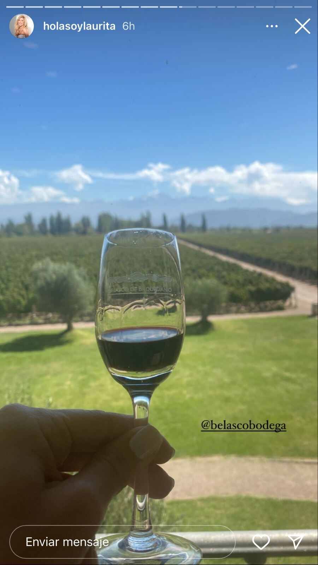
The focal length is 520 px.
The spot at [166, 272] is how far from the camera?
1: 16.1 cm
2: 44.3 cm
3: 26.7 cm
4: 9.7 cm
3
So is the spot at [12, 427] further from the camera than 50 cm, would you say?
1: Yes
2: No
2
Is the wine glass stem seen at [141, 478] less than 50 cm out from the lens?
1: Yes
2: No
1
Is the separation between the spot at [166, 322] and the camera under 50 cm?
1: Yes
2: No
1
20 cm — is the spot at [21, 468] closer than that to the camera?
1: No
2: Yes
1
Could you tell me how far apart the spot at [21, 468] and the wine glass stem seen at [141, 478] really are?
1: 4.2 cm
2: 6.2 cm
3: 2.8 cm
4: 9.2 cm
2
